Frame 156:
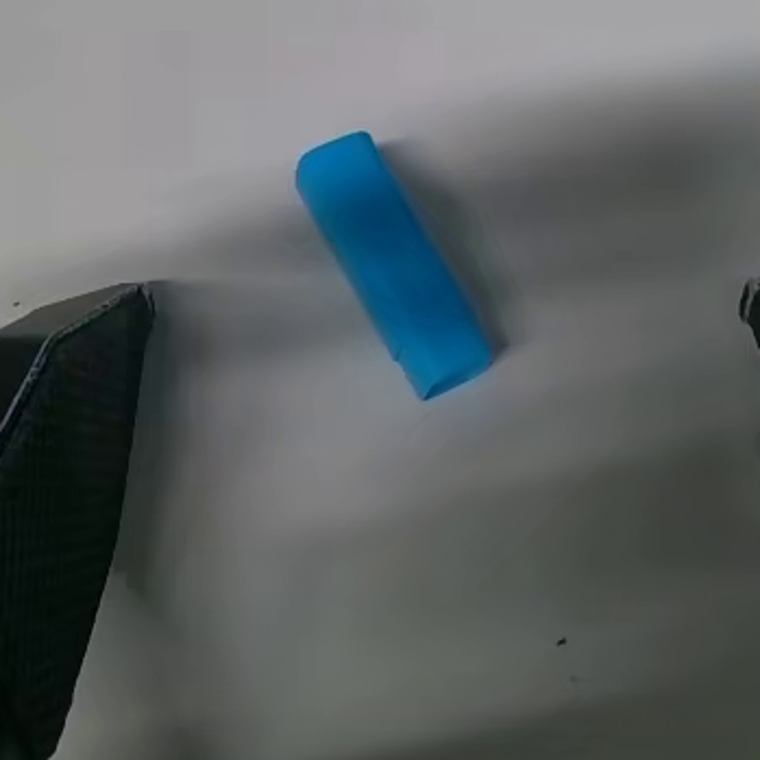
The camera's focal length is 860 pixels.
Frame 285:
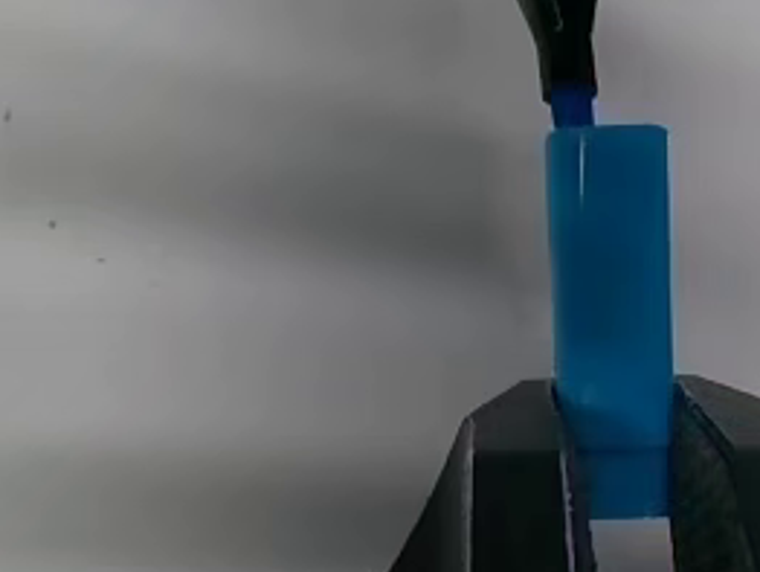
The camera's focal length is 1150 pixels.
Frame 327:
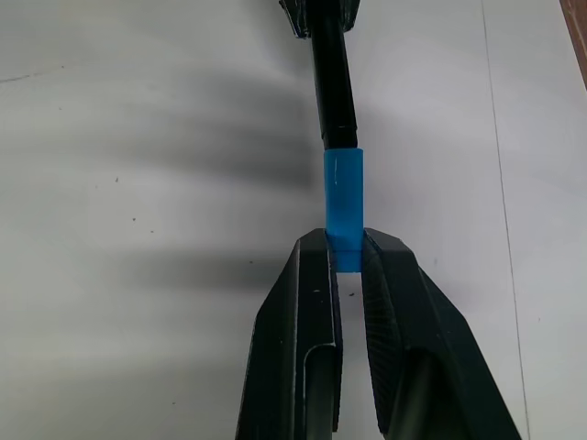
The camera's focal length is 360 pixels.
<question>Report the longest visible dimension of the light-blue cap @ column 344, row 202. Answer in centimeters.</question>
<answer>3 cm.</answer>
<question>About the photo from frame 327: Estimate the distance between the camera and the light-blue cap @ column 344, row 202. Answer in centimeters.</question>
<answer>9 cm.</answer>
